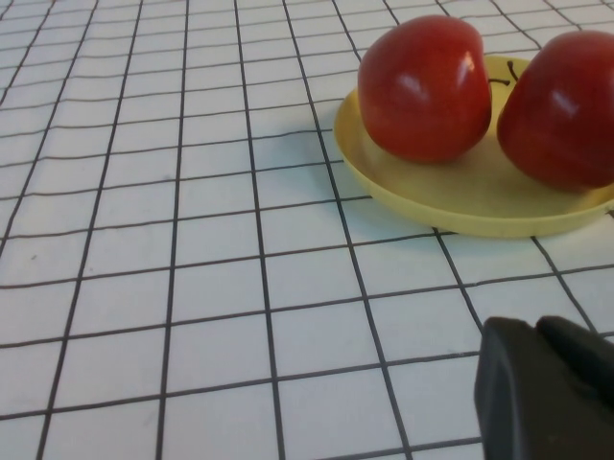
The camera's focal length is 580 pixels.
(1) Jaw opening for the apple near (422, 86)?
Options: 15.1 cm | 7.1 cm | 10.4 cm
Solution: 7.1 cm
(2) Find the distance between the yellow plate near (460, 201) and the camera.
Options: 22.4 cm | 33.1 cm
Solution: 33.1 cm
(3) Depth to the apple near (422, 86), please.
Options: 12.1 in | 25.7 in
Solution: 12.1 in
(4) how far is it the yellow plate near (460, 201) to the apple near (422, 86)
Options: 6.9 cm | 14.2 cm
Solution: 6.9 cm
